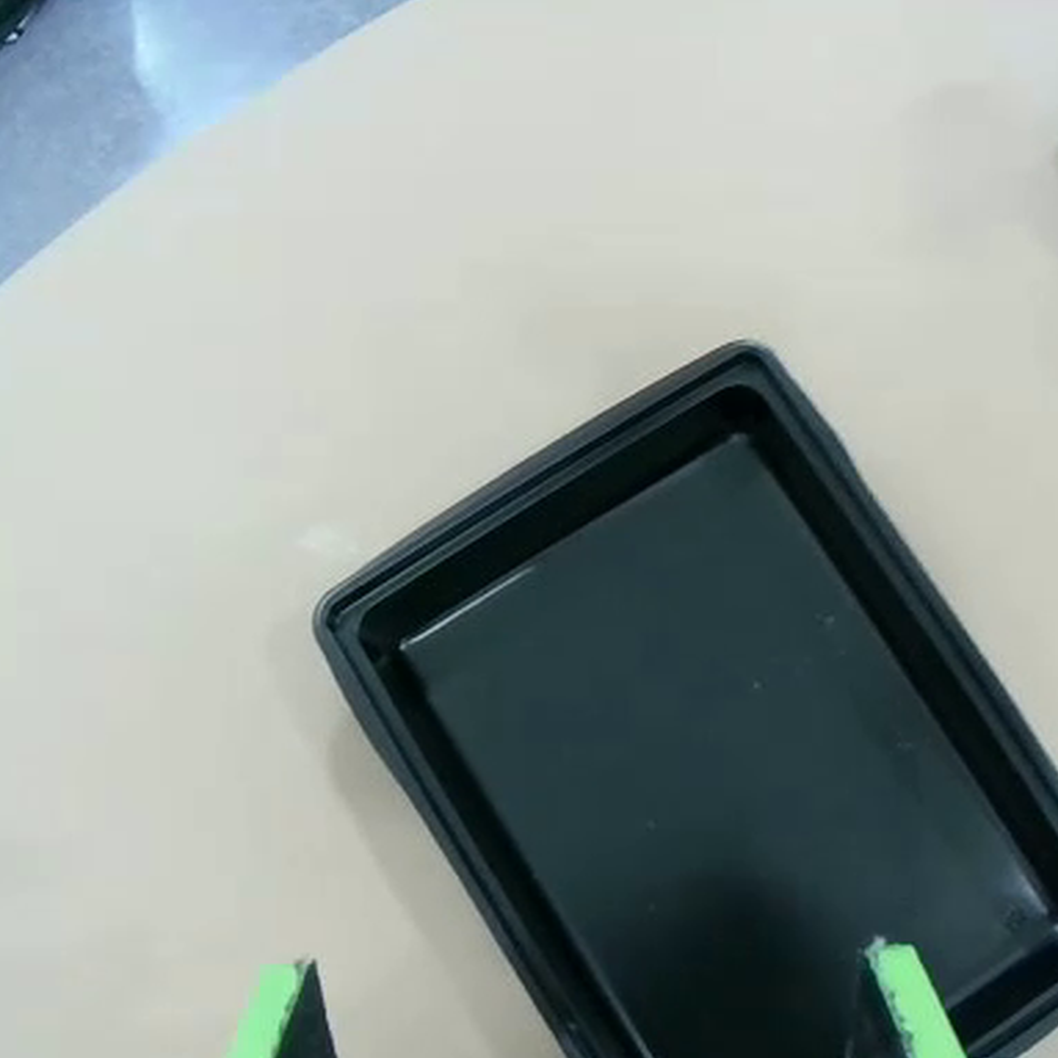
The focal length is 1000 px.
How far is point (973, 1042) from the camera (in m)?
0.219
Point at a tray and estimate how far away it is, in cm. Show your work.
Position in the image: (691, 725)
Edges: (495, 933), (963, 638)
Size in pixels = sqrt((963 - 495)^2 + (933 - 638)^2) = 553 px
Physical size: about 13.4 cm
Distance from the camera = focal length * physical size / size in pixels = 1000 * 13.4 / 553 = 24.2 cm
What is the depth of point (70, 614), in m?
0.293
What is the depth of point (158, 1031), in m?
0.266
